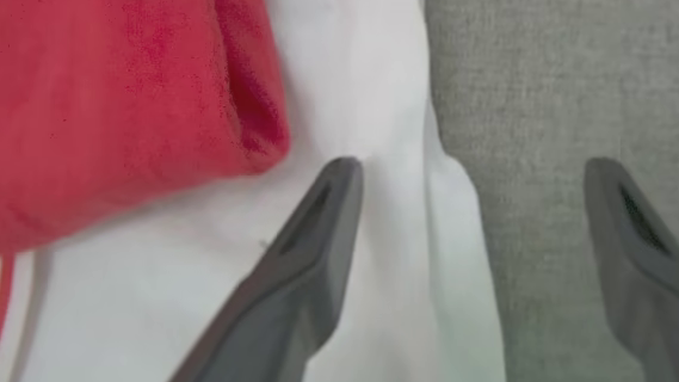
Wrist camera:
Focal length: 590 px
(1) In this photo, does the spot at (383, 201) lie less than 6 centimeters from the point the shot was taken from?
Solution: no
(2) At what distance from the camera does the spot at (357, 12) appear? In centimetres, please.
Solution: ~13.0 centimeters
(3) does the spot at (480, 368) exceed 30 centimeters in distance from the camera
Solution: no
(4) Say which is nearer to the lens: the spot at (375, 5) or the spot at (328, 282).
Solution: the spot at (328, 282)
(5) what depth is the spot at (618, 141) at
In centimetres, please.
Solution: ~12.5 centimeters
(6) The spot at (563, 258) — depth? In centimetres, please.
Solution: ~12.6 centimeters
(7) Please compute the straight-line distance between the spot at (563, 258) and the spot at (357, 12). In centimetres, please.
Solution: ~7.2 centimeters
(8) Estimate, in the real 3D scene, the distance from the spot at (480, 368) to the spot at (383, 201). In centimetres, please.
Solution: ~4.0 centimeters
